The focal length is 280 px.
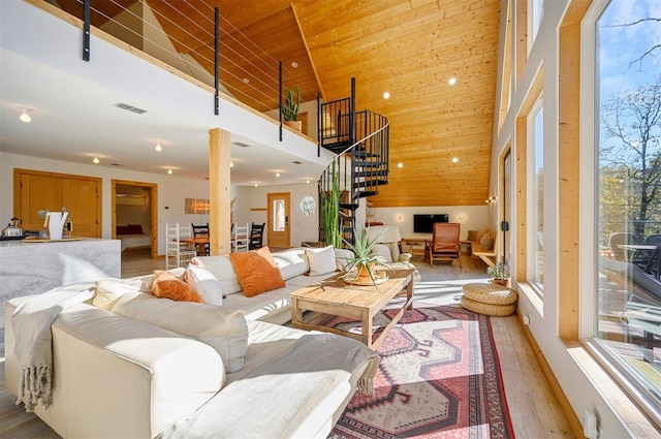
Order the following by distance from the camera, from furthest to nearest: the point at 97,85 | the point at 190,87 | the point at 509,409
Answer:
the point at 190,87
the point at 97,85
the point at 509,409

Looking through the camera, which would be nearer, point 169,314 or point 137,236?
point 169,314

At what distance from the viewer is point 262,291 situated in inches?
113

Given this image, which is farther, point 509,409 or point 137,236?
point 137,236

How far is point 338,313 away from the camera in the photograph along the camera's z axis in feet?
7.26

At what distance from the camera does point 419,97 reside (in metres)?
6.12

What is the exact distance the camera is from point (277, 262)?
337cm

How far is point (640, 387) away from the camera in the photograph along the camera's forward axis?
3.88ft

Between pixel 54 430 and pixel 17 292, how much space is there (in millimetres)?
2004

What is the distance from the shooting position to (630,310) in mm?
1341

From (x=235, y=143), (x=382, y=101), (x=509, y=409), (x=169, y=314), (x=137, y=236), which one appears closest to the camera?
(x=169, y=314)

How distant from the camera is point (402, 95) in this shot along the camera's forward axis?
6.20 m

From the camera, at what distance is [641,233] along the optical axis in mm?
1251

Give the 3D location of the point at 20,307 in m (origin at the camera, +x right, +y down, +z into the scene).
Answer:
(-1.70, 0.48, 1.55)

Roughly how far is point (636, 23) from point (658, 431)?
173 cm

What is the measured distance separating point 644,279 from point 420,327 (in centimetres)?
199

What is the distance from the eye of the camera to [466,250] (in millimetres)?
8766

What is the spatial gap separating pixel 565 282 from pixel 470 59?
5170 mm

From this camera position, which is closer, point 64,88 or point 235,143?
point 64,88

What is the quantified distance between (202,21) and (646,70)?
6.85 metres

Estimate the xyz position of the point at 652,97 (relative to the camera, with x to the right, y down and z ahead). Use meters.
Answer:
(1.41, -0.53, 1.23)

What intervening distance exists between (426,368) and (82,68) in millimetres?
3565

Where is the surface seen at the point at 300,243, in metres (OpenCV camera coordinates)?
(-1.02, 0.80, 9.47)
